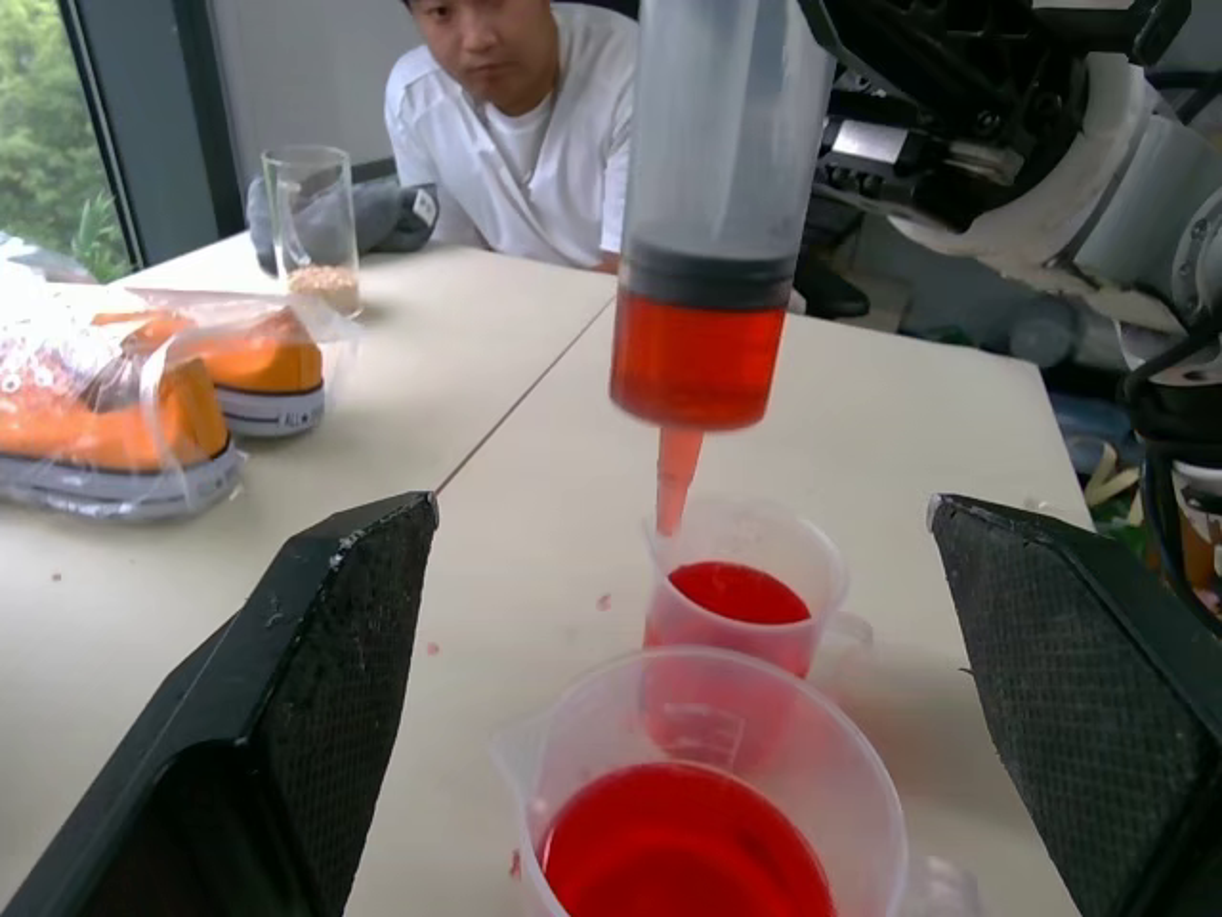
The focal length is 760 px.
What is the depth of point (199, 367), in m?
0.388
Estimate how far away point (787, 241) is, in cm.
16.1
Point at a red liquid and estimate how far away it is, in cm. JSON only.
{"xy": [659, 839], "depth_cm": 22.7}
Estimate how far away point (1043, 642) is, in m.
0.074
